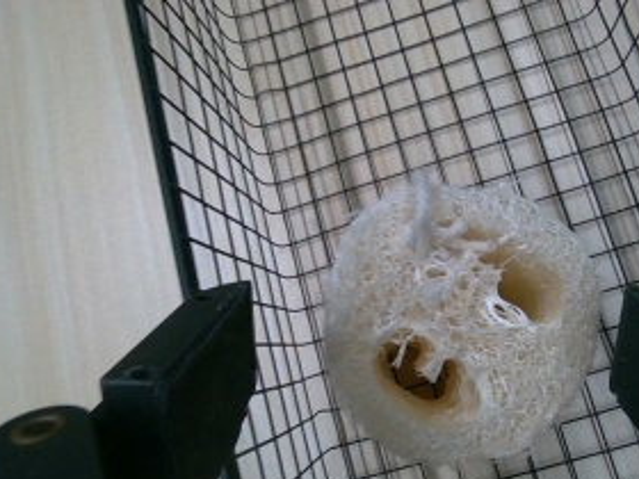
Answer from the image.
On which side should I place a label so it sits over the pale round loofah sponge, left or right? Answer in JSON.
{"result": "right"}
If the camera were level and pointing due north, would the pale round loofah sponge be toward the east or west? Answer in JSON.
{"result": "east"}
